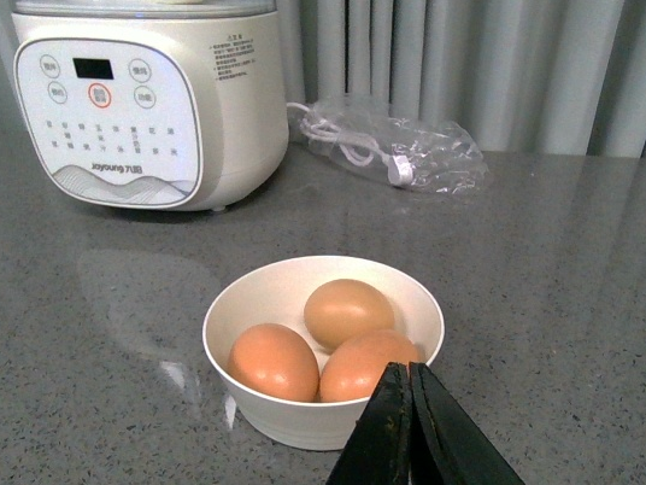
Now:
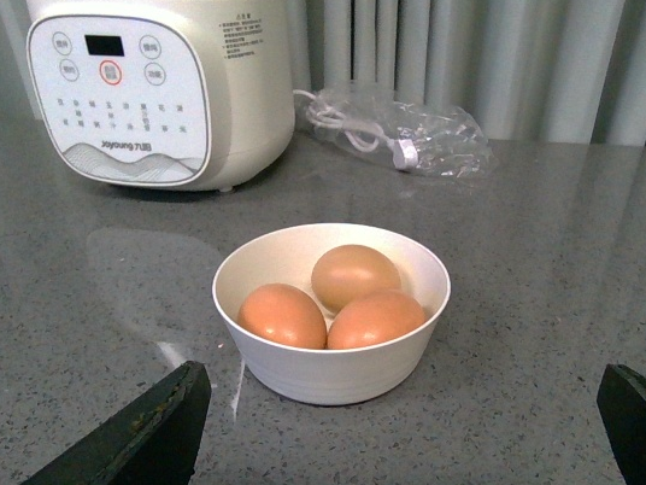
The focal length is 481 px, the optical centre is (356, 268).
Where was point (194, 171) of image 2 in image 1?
[186, 194]
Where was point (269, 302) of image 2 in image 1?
[260, 345]
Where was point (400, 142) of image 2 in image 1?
[395, 159]
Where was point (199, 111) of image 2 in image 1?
[190, 134]
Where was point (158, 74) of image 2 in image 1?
[148, 97]
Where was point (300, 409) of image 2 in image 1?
[292, 454]
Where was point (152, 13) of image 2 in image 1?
[142, 37]
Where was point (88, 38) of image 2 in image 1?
[77, 60]
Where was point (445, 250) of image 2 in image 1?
[440, 275]
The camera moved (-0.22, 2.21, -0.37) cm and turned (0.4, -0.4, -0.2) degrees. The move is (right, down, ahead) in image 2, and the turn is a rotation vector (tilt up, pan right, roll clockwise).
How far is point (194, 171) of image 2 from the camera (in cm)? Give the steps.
In image 1: (186, 194)
Lens distortion: small
With the camera's turn undone = (186, 194) rotated by (-0.4, 0.4, 0.2) degrees = (190, 197)
Parallax in y = 197 - 171 = 26 px
Pixels from centre = 197 - 268 = -71 px
Depth = (focal length × move down - pixels from centre × move ahead) / parallax = (481 × 2.21 - (-71) × (-0.37)) / 26 = (1063.01 - 26.27) / 26 = 1036.74 / 26 = 39.9 cm
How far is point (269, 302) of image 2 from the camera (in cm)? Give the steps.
In image 1: (260, 345)
Lens distortion: small
With the camera's turn undone = (260, 345) rotated by (-0.4, 0.4, 0.2) degrees = (263, 348)
Parallax in y = 348 - 302 = 46 px
Pixels from centre = 348 - 268 = 80 px
Depth = (focal length × move down - pixels from centre × move ahead) / parallax = (481 × 2.21 - 80 × (-0.37)) / 46 = (1063.01 - (-29.6)) / 46 = 1092.61 / 46 = 23.8 cm
